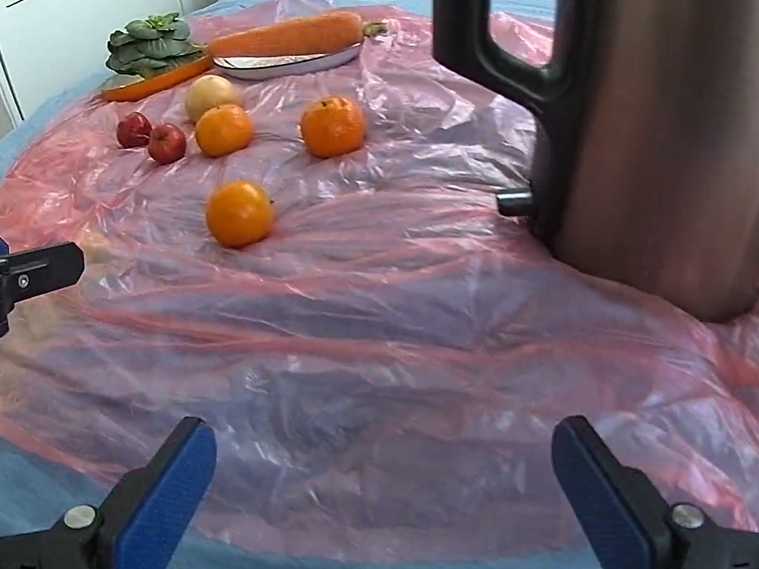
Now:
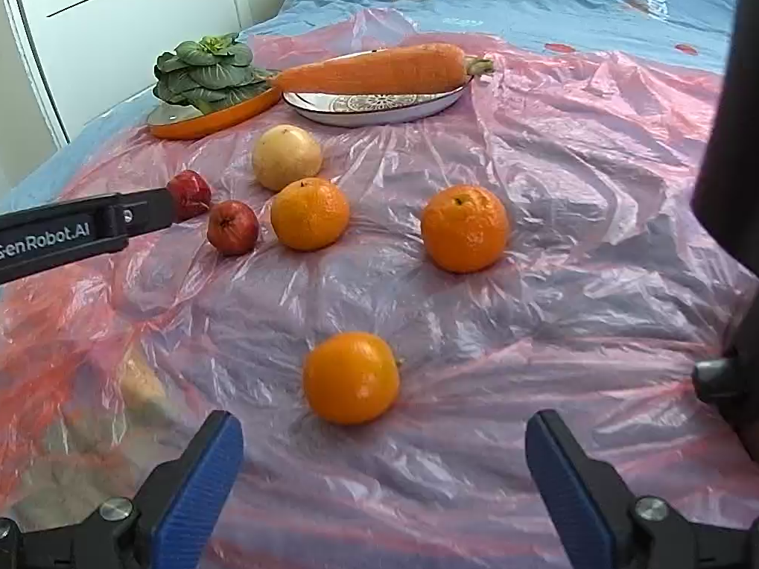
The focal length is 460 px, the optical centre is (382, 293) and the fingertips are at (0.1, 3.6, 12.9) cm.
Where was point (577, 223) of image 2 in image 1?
[421, 120]
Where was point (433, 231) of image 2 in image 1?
[306, 127]
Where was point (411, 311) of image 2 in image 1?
[288, 179]
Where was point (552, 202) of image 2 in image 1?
[403, 108]
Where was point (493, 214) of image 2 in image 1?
[350, 112]
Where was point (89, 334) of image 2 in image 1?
[56, 222]
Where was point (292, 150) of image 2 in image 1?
[215, 91]
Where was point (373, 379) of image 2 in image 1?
[251, 208]
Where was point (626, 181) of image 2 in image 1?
[468, 92]
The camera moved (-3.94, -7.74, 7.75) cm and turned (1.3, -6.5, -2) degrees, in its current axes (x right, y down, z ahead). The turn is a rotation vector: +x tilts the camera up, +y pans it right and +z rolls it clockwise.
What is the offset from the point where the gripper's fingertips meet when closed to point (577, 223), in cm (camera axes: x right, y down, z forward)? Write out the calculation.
Same point in image 1: (421, 120)
Lens distortion: too large to triangulate
Estimated depth ≈ 23.3 cm
Right of the camera ≈ 10.6 cm
Down from the camera ≈ -3.8 cm
Offset = (right, down, depth) - fingertips = (10.6, -3.8, 23.3) - (0.1, 3.6, 12.9) = (10.5, -7.4, 10.4) cm
Would closing now pinch that exact spot? no
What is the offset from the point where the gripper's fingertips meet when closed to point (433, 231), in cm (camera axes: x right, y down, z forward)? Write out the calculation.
Same point in image 1: (306, 127)
Lens distortion: too large to triangulate
Estimated depth ≈ 22.7 cm
Right of the camera = (x - centre x) * depth / focal length = (433 - 382) * 22.7 / 460 = 2.5 cm
Down from the camera = (y - centre y) * depth / focal length = (231 - 293) * 22.7 / 460 = -3.1 cm
Offset = (right, down, depth) - fingertips = (2.5, -3.1, 22.7) - (0.1, 3.6, 12.9) = (2.4, -6.7, 9.8) cm
Would closing now pinch that exact spot? no
